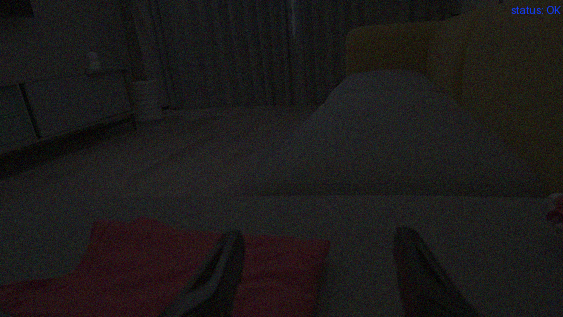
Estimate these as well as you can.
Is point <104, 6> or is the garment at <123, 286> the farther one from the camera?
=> point <104, 6>
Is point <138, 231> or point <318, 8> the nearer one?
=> point <138, 231>
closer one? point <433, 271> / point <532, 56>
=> point <433, 271>
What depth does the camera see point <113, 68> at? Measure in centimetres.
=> 298
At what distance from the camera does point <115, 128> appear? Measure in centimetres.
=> 333
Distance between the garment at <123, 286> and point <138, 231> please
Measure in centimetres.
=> 6
